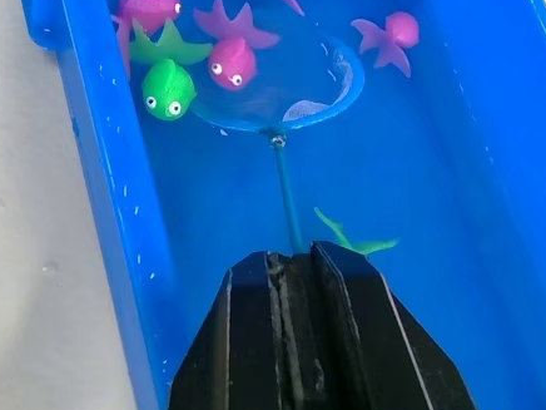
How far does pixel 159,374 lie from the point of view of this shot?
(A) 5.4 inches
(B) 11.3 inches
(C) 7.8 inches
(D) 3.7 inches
(D) 3.7 inches
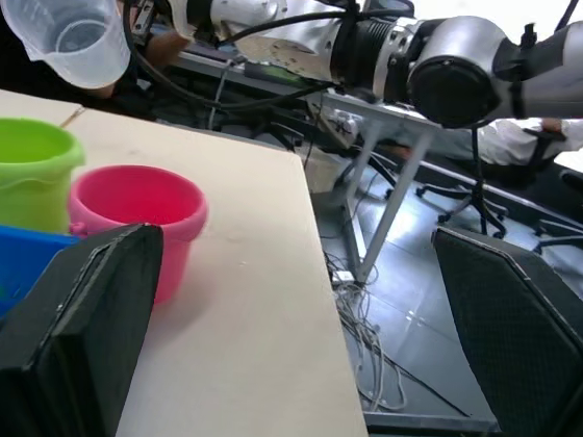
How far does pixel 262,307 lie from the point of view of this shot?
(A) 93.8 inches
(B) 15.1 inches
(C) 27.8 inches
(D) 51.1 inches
(B) 15.1 inches
